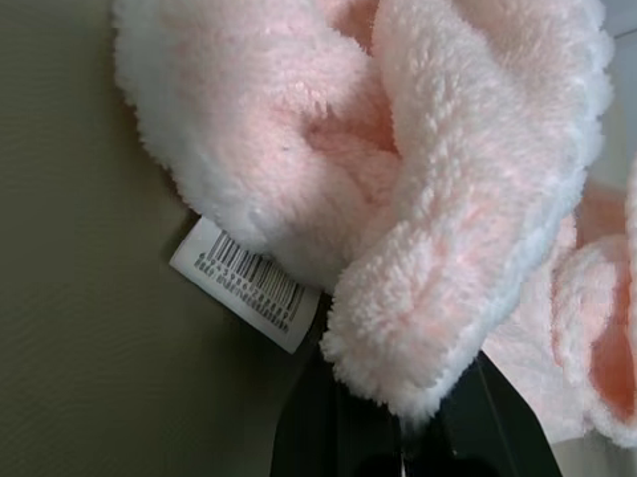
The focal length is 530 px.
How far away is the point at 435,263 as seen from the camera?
60mm

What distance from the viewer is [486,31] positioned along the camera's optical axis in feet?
0.265

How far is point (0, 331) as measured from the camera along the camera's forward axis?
6.6cm

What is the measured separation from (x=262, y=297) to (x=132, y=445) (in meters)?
0.033

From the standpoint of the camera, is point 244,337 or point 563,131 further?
point 244,337

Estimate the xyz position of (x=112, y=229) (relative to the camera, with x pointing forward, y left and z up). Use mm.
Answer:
(77, 30, 1)

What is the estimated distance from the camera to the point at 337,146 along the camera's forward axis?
8.5cm

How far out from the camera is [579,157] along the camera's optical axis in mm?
69

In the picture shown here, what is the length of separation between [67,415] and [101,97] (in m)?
0.045

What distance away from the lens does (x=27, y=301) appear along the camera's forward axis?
2.69 inches

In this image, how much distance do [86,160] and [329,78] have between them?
0.124 ft

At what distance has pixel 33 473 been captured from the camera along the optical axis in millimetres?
66

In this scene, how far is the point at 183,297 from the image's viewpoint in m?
0.086

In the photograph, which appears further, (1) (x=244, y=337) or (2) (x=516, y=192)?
(1) (x=244, y=337)

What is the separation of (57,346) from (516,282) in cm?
6.0

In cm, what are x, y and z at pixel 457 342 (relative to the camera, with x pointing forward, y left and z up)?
(6.0, -1.6, -1.2)

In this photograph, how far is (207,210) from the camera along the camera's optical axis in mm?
79

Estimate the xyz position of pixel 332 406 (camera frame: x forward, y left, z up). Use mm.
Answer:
(60, -2, -20)

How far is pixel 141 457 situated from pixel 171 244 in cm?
3.3

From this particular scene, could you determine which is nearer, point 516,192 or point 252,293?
point 516,192

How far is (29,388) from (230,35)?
0.055 metres
